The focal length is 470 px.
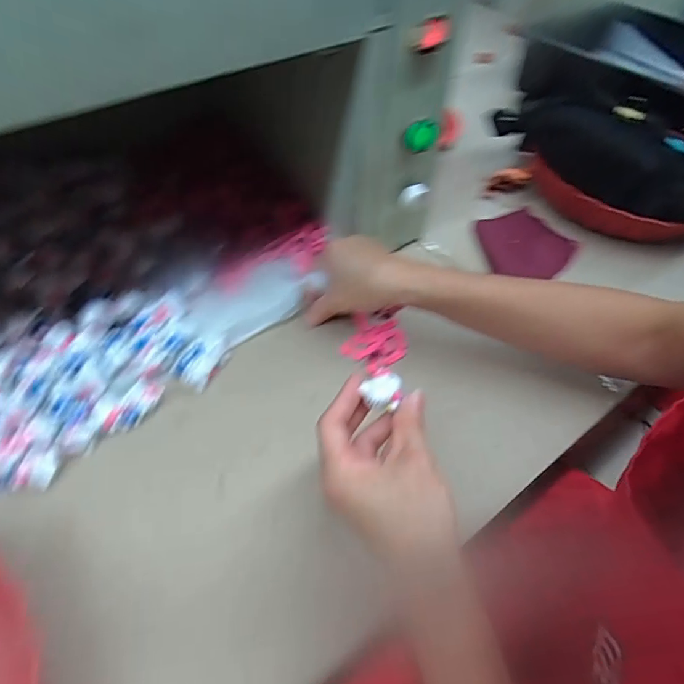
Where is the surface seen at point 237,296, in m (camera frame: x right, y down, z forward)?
(-0.104, -0.045, 0.468)

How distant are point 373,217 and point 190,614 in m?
0.384

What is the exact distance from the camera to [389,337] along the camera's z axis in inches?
17.57

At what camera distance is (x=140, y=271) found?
440 mm

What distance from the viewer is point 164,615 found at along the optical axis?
334 millimetres

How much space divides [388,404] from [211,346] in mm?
195

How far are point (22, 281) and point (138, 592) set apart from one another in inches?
10.30

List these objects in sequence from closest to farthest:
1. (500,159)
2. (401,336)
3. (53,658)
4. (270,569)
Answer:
(53,658)
(270,569)
(401,336)
(500,159)

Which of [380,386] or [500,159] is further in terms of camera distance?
[500,159]

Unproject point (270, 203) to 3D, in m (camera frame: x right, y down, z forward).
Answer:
(-0.078, -0.150, 0.509)

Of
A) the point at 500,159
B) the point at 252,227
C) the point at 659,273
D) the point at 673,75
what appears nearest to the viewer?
the point at 252,227

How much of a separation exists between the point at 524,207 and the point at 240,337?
394mm

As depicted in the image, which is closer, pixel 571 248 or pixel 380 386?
pixel 380 386

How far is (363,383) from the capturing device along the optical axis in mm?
315

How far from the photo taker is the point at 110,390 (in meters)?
0.394

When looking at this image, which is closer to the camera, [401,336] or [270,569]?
[270,569]

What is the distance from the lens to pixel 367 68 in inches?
14.05

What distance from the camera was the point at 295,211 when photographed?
0.514 meters

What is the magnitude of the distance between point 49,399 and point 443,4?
976 mm

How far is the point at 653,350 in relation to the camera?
1.225ft

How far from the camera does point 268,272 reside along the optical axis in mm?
486

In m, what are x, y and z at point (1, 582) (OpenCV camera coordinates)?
(-0.230, 0.162, 0.317)

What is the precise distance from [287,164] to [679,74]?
0.701 m
